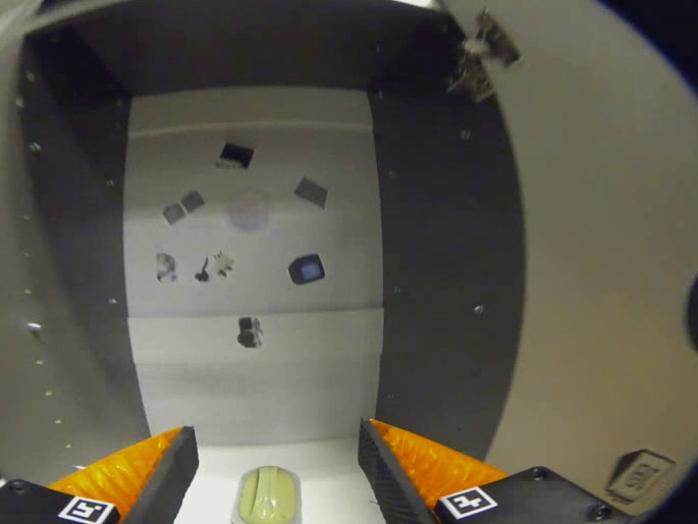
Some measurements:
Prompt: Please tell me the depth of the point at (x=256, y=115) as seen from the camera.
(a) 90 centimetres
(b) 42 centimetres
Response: (b)

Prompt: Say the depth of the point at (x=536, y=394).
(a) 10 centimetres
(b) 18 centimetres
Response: (b)

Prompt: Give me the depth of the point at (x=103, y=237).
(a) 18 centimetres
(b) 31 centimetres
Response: (b)

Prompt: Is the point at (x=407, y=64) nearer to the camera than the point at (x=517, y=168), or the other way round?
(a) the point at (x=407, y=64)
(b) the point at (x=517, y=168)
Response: (b)

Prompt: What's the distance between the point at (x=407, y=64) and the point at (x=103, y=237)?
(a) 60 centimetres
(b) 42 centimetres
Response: (b)

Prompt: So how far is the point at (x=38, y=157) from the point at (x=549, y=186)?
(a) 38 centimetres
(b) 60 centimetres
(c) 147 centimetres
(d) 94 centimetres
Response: (a)

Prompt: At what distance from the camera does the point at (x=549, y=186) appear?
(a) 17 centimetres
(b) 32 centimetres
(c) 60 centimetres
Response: (a)

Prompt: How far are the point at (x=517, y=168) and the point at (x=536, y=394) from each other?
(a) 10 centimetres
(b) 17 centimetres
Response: (b)

